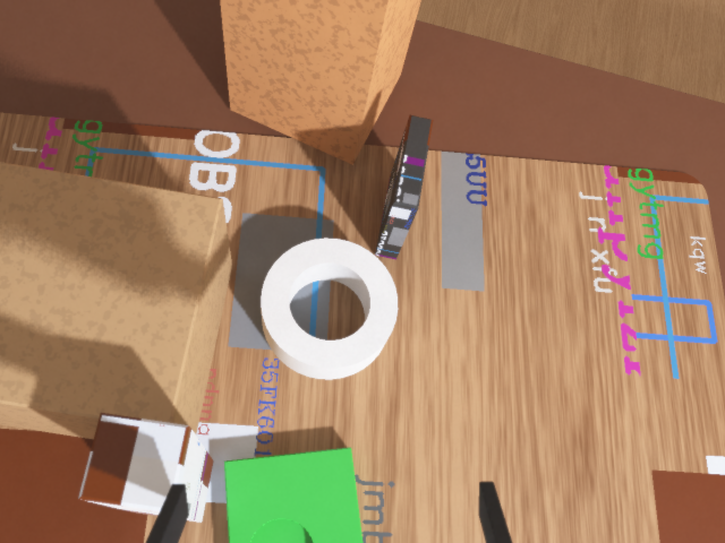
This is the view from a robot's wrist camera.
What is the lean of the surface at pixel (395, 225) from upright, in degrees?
roughly 0°

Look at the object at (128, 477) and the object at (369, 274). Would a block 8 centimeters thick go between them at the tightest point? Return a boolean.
false

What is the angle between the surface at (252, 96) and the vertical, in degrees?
roughly 0°

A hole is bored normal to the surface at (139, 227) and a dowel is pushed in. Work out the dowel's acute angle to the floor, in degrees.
roughly 90°

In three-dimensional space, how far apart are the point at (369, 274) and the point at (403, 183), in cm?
roughly 4 centimeters

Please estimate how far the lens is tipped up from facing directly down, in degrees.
roughly 23°

